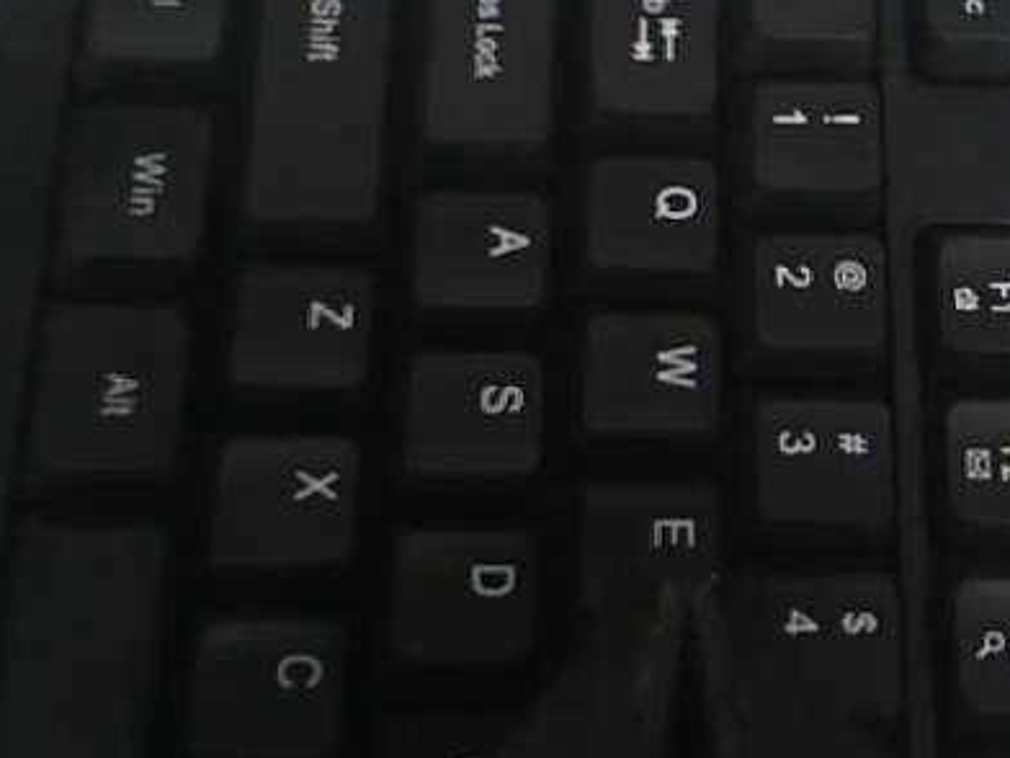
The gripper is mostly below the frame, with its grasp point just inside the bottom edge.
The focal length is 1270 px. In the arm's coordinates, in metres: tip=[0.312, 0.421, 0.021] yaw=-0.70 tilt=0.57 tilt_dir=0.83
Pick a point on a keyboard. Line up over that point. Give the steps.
Keyboard: pixel (408, 272)
Going straight down, the gripper lands at: (678, 731)
Gap right in the image ≈ -0.031 m
Gap up in the image ≈ 0.047 m
Image right, in the arm's axes = (cos(yaw), sin(yaw)) = (cos(-0.70), sin(-0.70)) = (0.765, -0.644)
Image up, in the arm's axes = (-sin(yaw), cos(yaw)) = (0.644, 0.765)
Move = gap right × image right + gap up × image up = -0.031 × (0.765, -0.644) + 0.047 × (0.644, 0.765) = (0.007, 0.056) m
New position = tip + move = (0.312, 0.421) + (0.007, 0.056) = (0.319, 0.477) m
Distance to move = √(0.007² + 0.056²) = 0.056 m
Already lined up (within 0.02 m)? 0.056 ≥ 0.02, so no
